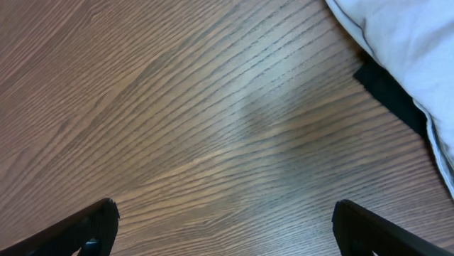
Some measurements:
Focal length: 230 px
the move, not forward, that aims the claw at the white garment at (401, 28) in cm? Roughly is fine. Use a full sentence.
The sideways and vertical offset from the gripper's axis to the white garment is 12 cm right and 7 cm up.
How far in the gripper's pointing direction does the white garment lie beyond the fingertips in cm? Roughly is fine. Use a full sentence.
The along-axis distance from the fingertips to the white garment works out to 10 cm.
